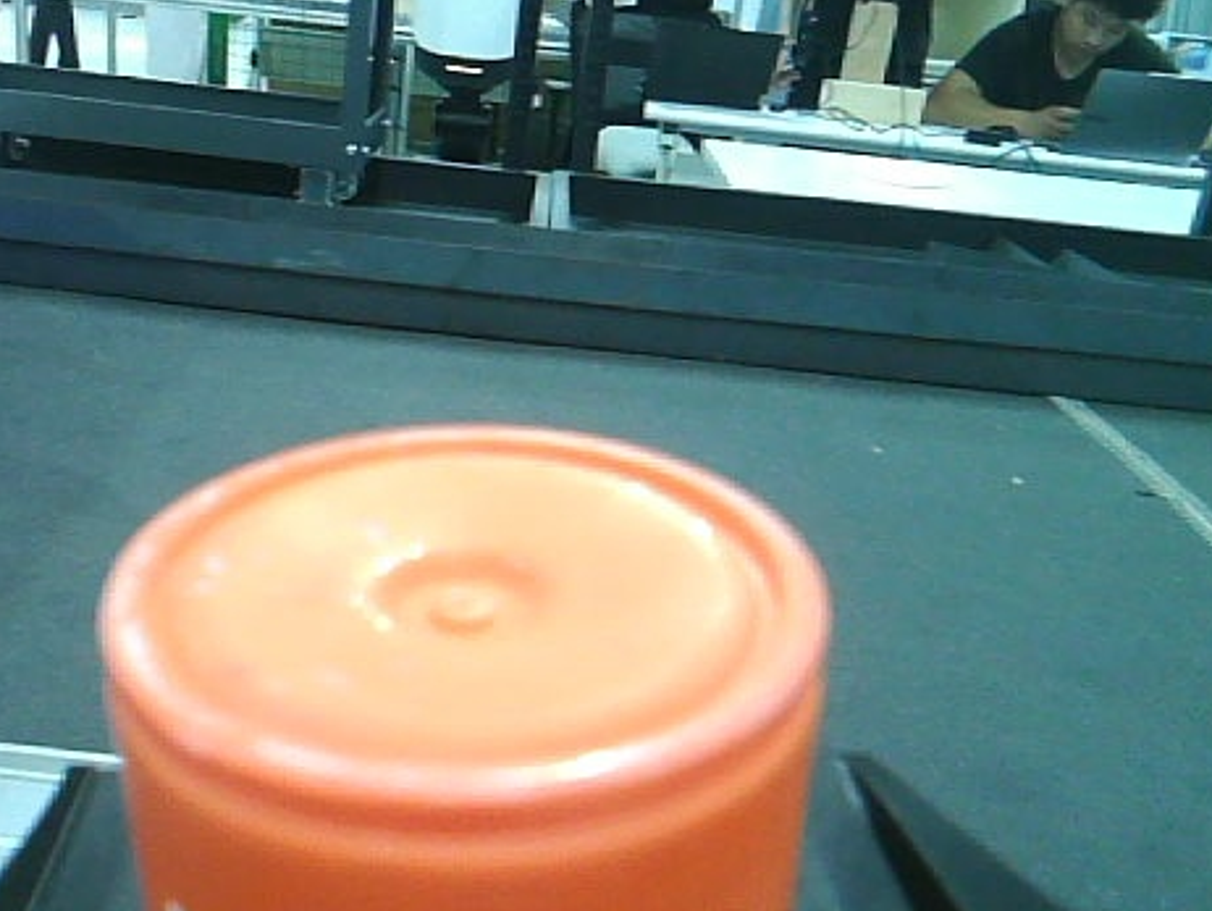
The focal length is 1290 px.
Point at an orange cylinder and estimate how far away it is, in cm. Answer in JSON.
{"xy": [465, 694], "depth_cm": 7.5}
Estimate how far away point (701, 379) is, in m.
1.09
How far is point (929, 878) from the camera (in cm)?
8.9
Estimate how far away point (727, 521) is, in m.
0.09
